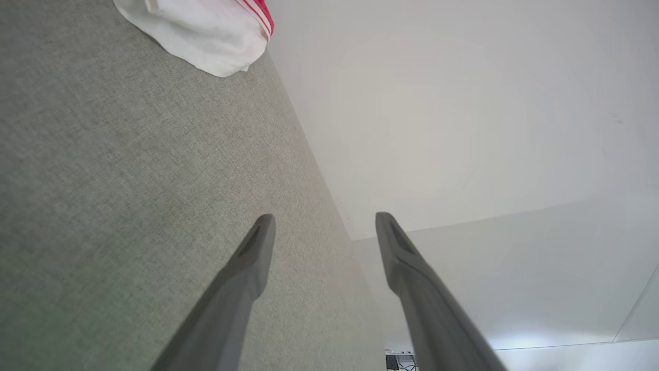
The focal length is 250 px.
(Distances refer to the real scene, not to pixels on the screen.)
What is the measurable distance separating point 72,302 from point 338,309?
294 mm

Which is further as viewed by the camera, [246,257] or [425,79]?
[425,79]

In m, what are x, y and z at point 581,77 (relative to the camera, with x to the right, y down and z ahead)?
(0.544, -0.257, 0.514)

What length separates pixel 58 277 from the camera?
0.094 m

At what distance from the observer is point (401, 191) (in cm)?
72.9

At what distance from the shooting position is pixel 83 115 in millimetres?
111

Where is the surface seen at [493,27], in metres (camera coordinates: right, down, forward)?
(0.320, -0.330, 0.475)

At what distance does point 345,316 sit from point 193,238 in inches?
11.03

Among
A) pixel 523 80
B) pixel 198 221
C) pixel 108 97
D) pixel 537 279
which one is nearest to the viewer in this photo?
pixel 108 97

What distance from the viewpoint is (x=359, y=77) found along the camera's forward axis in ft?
1.822

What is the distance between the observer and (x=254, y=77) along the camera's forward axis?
26.8 centimetres

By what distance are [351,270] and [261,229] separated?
1.229ft

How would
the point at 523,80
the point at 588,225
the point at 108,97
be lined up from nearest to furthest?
the point at 108,97, the point at 523,80, the point at 588,225

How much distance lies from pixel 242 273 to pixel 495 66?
65.3 cm

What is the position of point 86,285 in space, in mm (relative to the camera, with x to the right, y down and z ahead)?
(-103, 38, 102)

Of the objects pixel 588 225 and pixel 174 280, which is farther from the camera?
pixel 588 225

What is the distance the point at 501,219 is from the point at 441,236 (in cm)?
18.5

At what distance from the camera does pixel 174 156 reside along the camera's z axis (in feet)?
0.498

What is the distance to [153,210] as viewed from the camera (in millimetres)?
134

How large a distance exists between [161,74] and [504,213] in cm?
88.9

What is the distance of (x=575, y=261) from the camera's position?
0.871 meters

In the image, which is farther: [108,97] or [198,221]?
[198,221]

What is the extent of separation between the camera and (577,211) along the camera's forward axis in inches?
29.08
